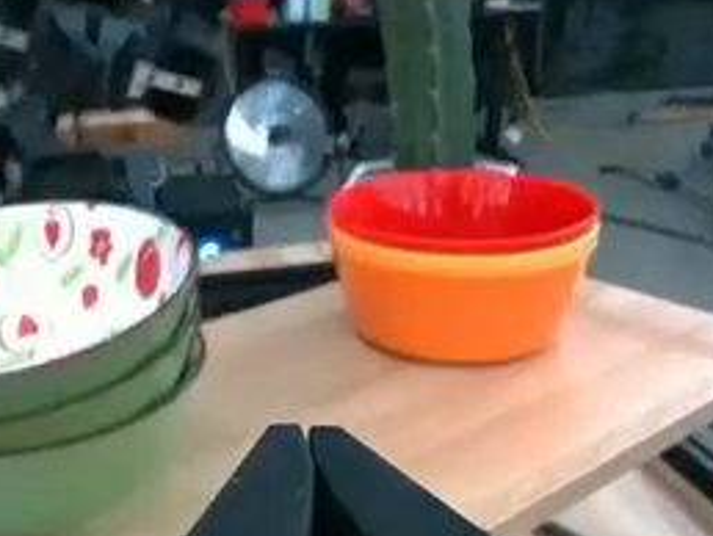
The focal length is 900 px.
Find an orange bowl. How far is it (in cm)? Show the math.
Position in the image: (443, 308)
Opposite edges: (345, 291), (574, 296)
Span in pixels = √((574 − 345)² + (296 − 291)²) = 229 px
Real span ≈ 9.7 cm
Distance = focal length × real span ÷ span in pixels = 900 × 9.7 ÷ 229 = 38.1 cm
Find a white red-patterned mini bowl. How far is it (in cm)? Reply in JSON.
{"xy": [1, 310], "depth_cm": 31.8}
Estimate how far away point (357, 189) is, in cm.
43.7
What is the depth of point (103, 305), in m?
0.315
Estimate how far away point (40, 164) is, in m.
0.736
